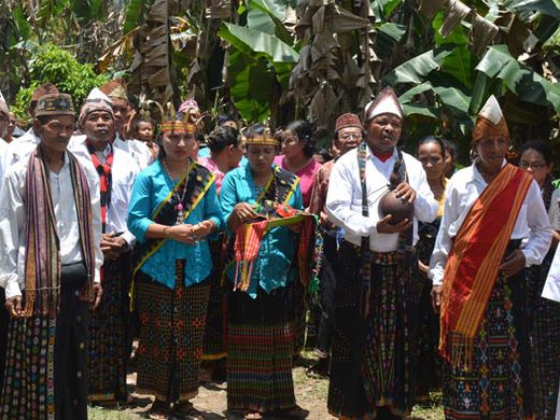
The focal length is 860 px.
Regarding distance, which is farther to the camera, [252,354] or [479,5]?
[479,5]

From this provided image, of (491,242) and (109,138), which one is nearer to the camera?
(491,242)

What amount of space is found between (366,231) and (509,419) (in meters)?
1.43

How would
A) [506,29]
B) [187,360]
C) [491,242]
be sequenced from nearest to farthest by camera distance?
1. [491,242]
2. [187,360]
3. [506,29]

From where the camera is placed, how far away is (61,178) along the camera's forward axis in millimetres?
4975

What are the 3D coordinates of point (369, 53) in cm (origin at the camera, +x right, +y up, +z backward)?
(98, 171, -933)

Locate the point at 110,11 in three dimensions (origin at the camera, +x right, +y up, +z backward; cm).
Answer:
(-432, 506, -2207)

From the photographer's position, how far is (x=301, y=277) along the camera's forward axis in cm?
635

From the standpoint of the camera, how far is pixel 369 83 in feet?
30.6

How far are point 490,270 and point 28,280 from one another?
265cm

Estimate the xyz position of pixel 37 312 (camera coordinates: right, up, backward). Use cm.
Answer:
(-134, -57, -479)

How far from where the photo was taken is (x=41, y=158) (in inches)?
194

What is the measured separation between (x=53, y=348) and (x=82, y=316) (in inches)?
10.9

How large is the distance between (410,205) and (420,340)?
5.97 feet

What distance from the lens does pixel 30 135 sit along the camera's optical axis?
6858 mm

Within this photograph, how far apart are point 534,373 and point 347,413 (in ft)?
4.27

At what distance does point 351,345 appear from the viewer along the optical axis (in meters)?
5.65

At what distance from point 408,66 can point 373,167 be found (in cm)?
407

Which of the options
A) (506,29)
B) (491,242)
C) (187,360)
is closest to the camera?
(491,242)

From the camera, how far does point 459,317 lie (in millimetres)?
5144

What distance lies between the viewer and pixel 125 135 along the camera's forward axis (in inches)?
336

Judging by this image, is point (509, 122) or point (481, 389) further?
point (509, 122)

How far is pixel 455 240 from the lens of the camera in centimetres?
531
